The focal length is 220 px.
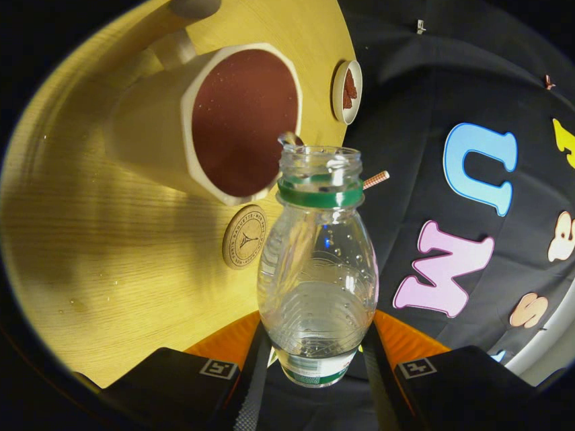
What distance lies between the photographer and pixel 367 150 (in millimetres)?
627

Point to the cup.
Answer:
(206, 120)

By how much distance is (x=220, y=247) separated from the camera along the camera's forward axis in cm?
23.3

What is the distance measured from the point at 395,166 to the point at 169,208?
62.2 cm

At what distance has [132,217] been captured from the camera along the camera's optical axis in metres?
0.136

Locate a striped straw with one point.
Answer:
(376,179)

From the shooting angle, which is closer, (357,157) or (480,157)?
(357,157)

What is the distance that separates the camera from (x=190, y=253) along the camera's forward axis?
0.195 meters

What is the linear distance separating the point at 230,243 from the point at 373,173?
1.732 ft

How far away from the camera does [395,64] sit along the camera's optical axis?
22.18 inches

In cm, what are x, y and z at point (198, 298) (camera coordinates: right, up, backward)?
(-10.0, -10.1, -21.1)

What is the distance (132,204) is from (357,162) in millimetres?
155

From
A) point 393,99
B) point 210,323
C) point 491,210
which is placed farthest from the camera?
point 393,99

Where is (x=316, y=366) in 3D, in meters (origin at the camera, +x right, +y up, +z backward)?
(0.013, -0.102, -0.100)

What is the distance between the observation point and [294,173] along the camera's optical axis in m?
0.083

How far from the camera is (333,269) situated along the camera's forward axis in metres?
0.086

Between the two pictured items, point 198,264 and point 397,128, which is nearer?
point 198,264

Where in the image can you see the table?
[105, 264]

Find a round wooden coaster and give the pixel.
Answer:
(244, 237)

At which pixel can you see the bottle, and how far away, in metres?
[318, 271], 0.087 metres

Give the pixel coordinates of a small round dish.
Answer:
[347, 91]

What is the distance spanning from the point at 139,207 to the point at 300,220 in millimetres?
131

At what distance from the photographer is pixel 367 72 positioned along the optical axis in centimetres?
61.5
